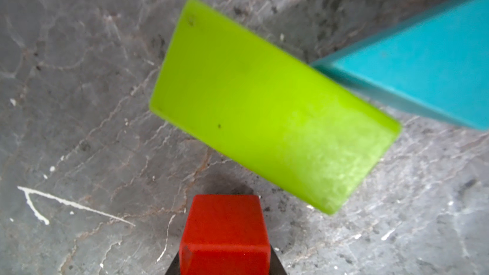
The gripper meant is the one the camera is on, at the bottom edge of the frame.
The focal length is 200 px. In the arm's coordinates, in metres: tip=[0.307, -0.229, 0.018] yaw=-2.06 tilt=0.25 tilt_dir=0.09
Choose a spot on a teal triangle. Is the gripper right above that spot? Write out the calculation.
Teal triangle: pixel (433, 67)
Where the gripper would land: (227, 247)
Error right in the image ≈ 0.050 m
Error up in the image ≈ 0.078 m
Image right, in the arm's axes = (cos(yaw), sin(yaw)) = (cos(-2.06), sin(-2.06)) = (-0.470, -0.883)
Image up, in the arm's axes = (-sin(yaw), cos(yaw)) = (0.883, -0.470)
Move = error right × image right + error up × image up = 0.050 × (-0.470, -0.883) + 0.078 × (0.883, -0.470) = (0.045, -0.081) m
Target = tip + move = (0.307, -0.229) + (0.045, -0.081) = (0.352, -0.310) m
Distance to move = √(0.045² + (-0.081)²) = 0.093 m
Lined up (within 0.02 m)? 0.093 ≥ 0.02, so no
